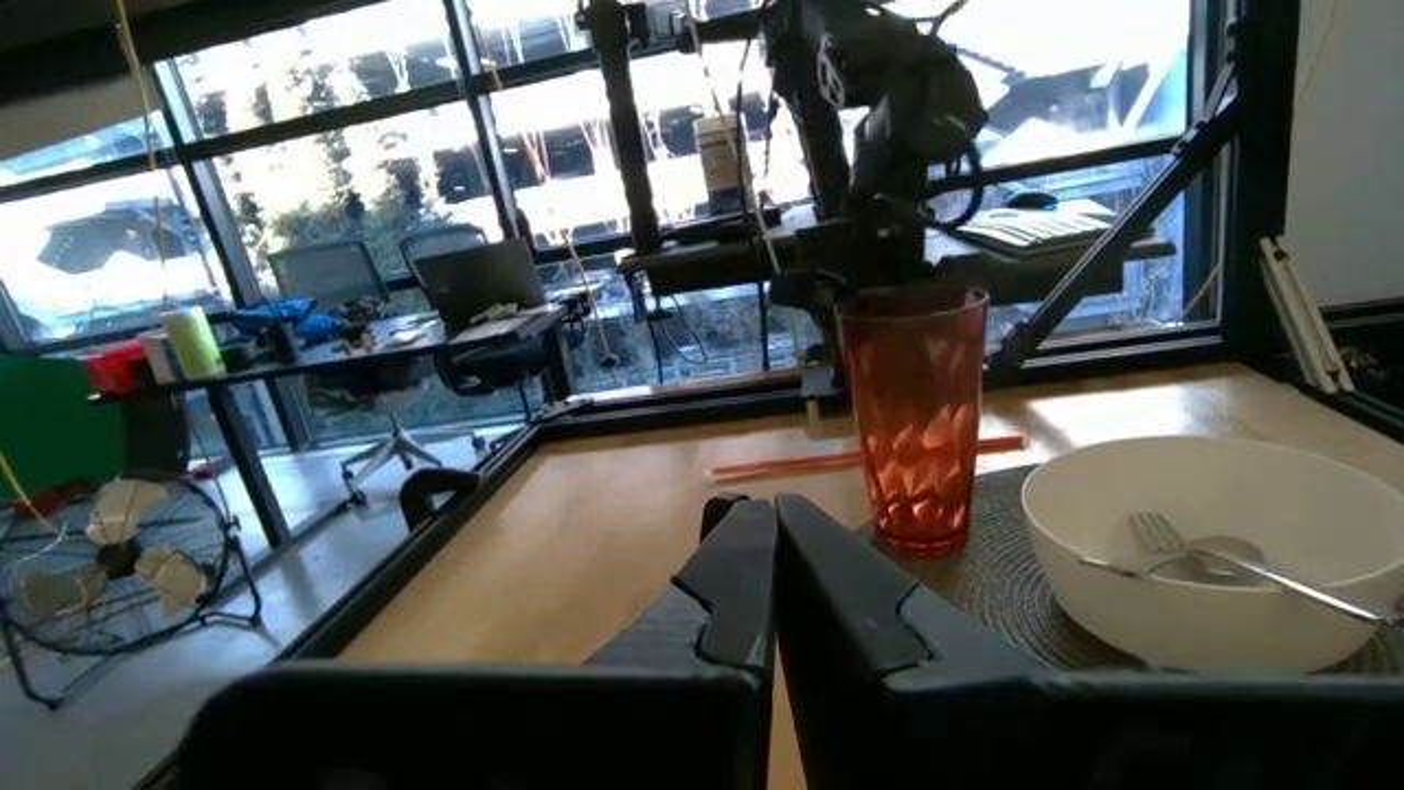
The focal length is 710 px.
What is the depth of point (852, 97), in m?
0.511
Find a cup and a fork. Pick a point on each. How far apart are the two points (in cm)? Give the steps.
Cup: at (913, 325), depth: about 42.5 cm
Fork: at (1157, 536), depth: about 41.1 cm
Gap in the image plane: about 18.6 cm
Depth gap = 42.5 - 41.1 = 1.4 cm
Total distance = sqrt(gap in the image plane^2 + depth gap^2) = sqrt(18.6^2 + 1.4^2) = 18.7 cm
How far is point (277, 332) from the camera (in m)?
2.434
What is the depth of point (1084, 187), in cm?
316.5
